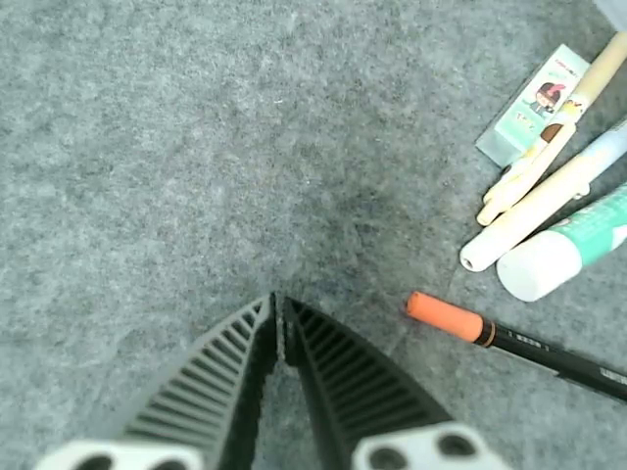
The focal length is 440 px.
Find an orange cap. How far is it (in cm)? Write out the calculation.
Location: (464, 323)
Endpoints: (407, 301), (481, 331)
Size in pixels = √((481 − 407)² + (331 − 301)²) = 80 px
Actual size ≈ 2.7 cm
Depth = focal length × actual size ÷ size in pixels = 440 × 2.7 ÷ 80 = 14.8 cm
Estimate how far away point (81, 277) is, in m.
0.140
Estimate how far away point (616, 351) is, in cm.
17.7
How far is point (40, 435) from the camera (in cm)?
12.7
